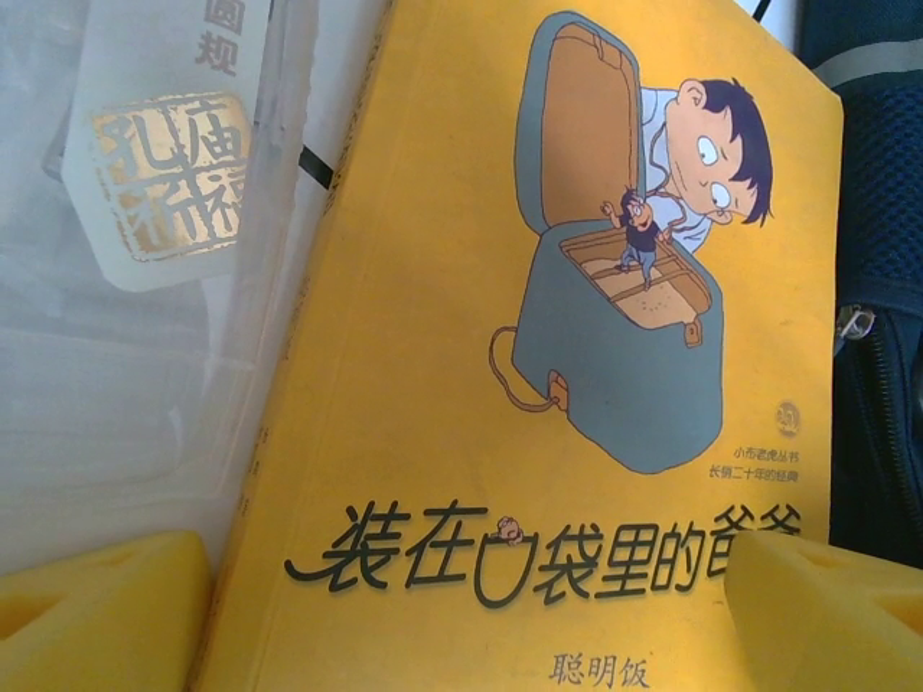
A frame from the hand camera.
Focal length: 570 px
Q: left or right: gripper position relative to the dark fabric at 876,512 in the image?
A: left
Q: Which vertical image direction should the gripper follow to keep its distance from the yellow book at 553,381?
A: down
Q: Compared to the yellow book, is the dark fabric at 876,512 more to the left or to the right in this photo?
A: right
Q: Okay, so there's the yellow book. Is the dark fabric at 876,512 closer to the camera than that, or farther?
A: farther
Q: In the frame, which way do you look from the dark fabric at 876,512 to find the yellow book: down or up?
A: up
